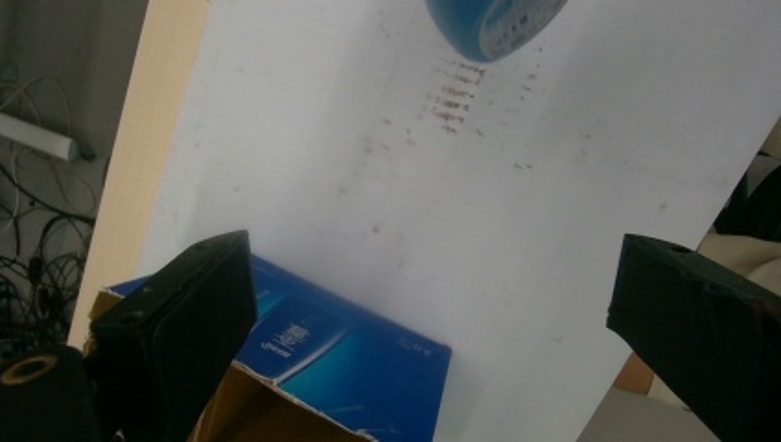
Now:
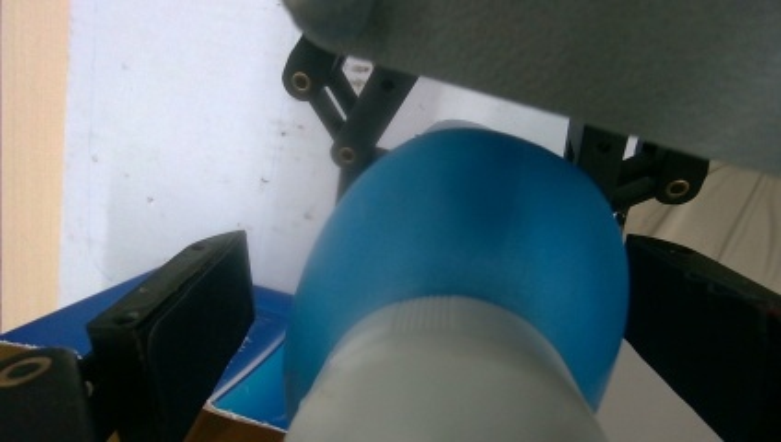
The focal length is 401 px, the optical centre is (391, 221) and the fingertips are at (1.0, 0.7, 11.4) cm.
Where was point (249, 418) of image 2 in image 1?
[308, 405]
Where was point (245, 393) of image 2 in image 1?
[305, 381]
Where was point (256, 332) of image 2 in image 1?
[319, 328]
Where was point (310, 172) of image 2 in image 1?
[385, 189]
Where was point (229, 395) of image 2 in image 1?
[292, 379]
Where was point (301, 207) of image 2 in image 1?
[371, 220]
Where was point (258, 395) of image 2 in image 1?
[316, 385]
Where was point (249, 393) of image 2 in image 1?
[309, 381]
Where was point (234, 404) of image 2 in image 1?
[296, 389]
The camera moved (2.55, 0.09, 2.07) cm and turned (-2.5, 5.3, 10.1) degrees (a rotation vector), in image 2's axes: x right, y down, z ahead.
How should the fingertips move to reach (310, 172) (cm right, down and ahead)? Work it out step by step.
Same point in image 1: (385, 189)
Lens distortion: small
Corrected for the turn = (385, 189) rotated by (2.5, -5.3, -10.1) degrees = (341, 176)
Disparity in x = 341 - 310 = 31 px
Pixels from centre = 341 - 391 = -50 px
Depth = (focal length * move right - pixels from centre * move ahead) / disparity = (401 * 2.55 - (-50) * 2.07) / 31 = (1022.55 - (-103.5)) / 31 = 1126.05 / 31 = 36.3 cm
Right of the camera = (x - centre x) * depth / focal length = (310 - 391) * 36.3 / 401 = -7.3 cm
Down from the camera = (y - centre y) * depth / focal length = (172 - 221) * 36.3 / 401 = -4.4 cm
From the fingertips = (right, down, depth) - fingertips = (-7.3, -4.4, 36.3) - (1.0, 0.7, 11.4) = (-8.3, -5.1, 24.9) cm
Between the fingers? no
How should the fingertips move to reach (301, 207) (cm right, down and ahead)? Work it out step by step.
Same point in image 1: (371, 220)
Lens distortion: small
Corrected for the turn = (371, 220) rotated by (2.5, -5.3, -10.1) degrees = (332, 209)
Disparity in x = 332 - 301 = 31 px
Pixels from centre = 332 - 391 = -59 px
Depth = (focal length * move right - pixels from centre * move ahead) / disparity = (401 * 2.55 - (-59) * 2.07) / 31 = (1022.55 - (-122.13)) / 31 = 1144.68 / 31 = 36.9 cm
Right of the camera = (x - centre x) * depth / focal length = (301 - 391) * 36.9 / 401 = -8.3 cm
Down from the camera = (y - centre y) * depth / focal length = (207 - 221) * 36.9 / 401 = -1.3 cm
From the fingertips = (right, down, depth) - fingertips = (-8.3, -1.3, 36.9) - (1.0, 0.7, 11.4) = (-9.3, -2.0, 25.5) cm
Between the fingers? no
